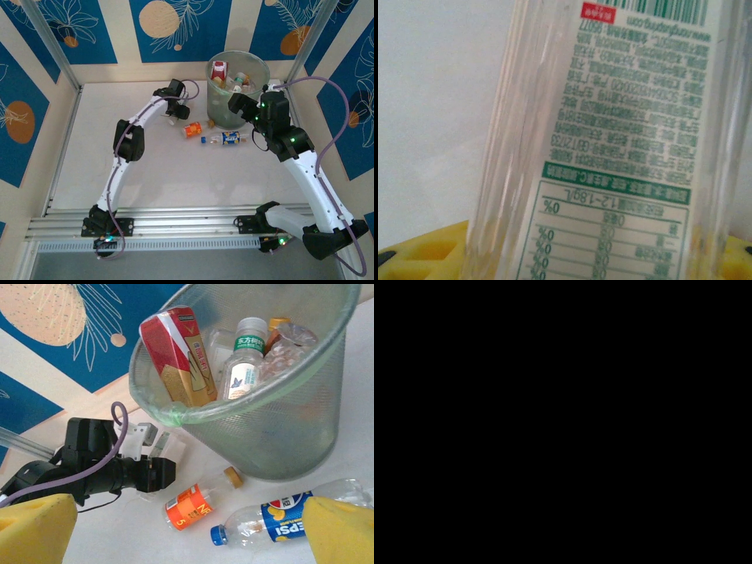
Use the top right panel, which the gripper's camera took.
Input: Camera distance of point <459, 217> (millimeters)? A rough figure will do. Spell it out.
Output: One hundred twenty-three millimetres
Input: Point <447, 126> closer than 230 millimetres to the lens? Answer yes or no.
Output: Yes
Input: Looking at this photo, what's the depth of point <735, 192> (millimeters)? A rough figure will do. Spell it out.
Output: One hundred thirty millimetres
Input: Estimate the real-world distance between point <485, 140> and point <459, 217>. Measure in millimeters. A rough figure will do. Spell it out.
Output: Forty-three millimetres
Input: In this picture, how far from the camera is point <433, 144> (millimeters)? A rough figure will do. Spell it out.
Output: One hundred twenty-two millimetres
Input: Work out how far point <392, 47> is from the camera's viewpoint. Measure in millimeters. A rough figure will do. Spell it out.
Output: One hundred twenty millimetres
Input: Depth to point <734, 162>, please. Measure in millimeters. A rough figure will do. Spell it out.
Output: One hundred twenty-one millimetres
